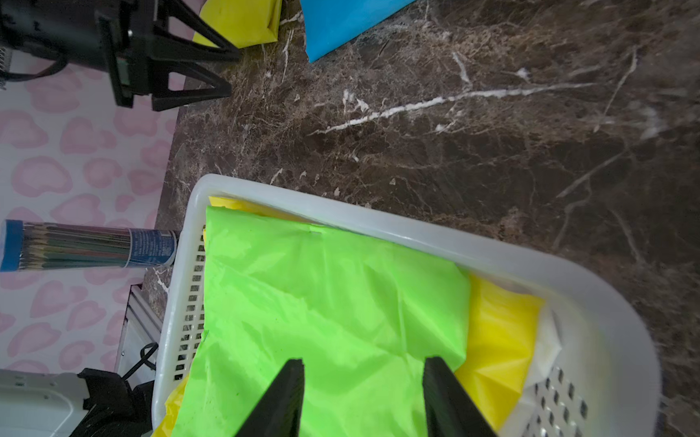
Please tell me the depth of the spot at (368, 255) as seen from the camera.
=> 160mm.
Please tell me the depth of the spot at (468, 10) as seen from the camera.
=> 244mm.
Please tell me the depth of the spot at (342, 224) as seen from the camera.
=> 170mm.
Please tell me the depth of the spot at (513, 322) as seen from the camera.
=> 132mm.
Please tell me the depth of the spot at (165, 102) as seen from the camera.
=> 284mm.
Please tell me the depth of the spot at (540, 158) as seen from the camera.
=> 201mm.
